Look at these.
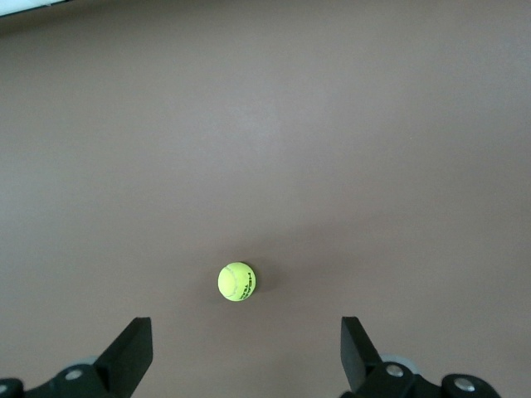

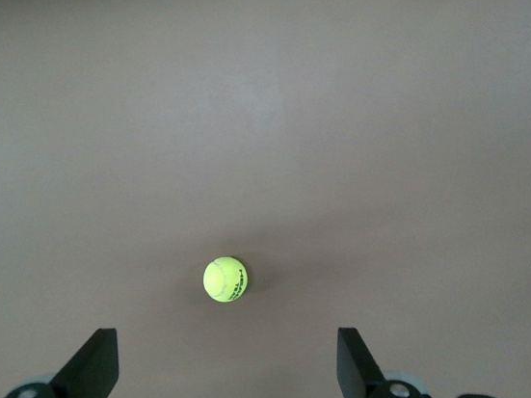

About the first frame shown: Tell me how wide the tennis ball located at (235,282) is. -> 6.7 cm
